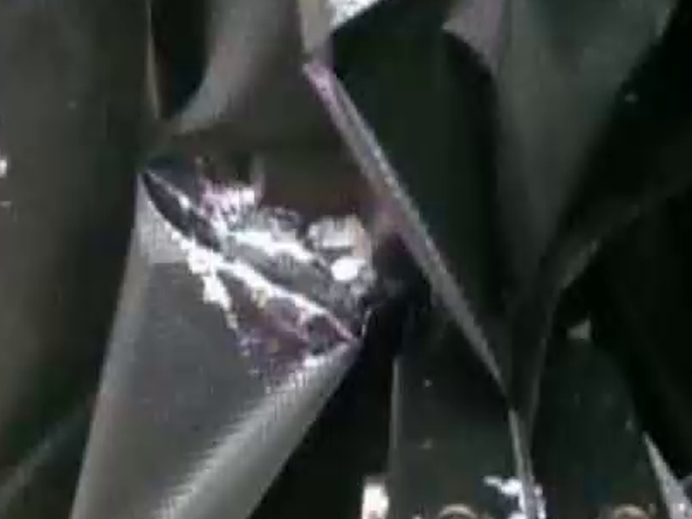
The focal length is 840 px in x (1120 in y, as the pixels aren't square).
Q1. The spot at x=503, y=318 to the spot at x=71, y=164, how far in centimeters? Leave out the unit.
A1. 9.5

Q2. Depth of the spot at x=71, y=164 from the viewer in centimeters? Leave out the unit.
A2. 17.3

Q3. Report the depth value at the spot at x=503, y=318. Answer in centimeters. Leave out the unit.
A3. 12.1

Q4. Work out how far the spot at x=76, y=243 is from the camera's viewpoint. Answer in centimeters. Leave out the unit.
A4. 17.7

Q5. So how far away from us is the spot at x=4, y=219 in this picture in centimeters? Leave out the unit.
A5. 17.1

